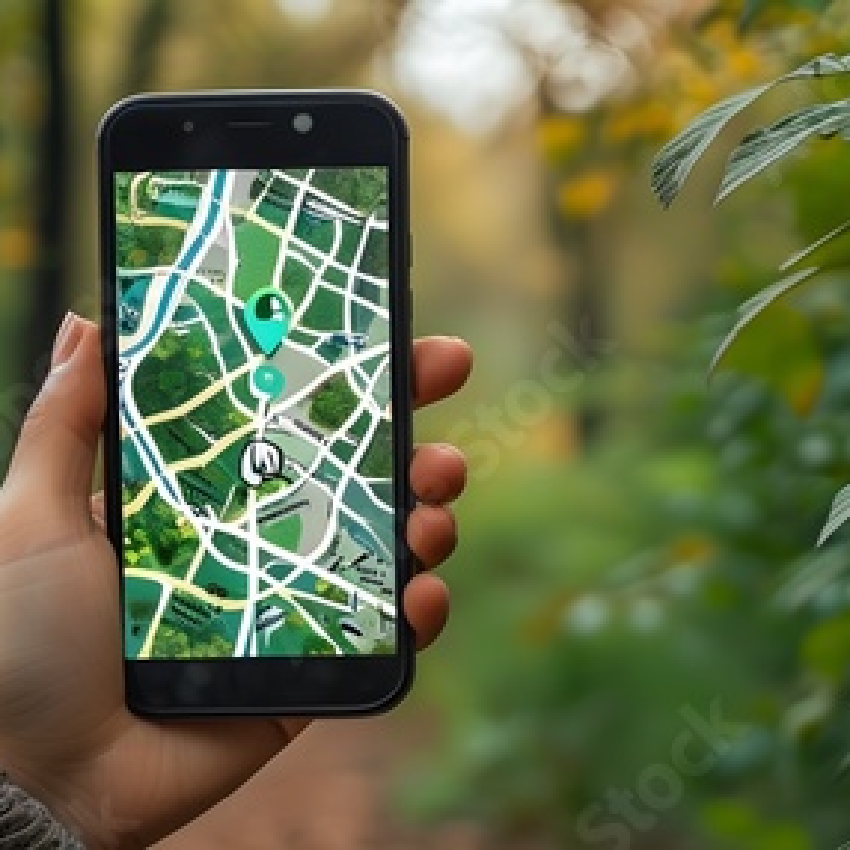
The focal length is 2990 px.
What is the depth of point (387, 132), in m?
0.695
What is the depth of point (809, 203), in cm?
78.5
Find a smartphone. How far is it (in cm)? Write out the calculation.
Pixel: (260, 396)
Edge pixels: (248, 93), (265, 711)
Span in the image = sqrt((265 - 248)**2 + (711 - 93)**2) = 618 px
True span ~ 14.3 cm
Depth = focal length * true span / span in the image = 2990 * 14.3 / 618 = 69.2 cm
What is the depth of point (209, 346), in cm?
69.1
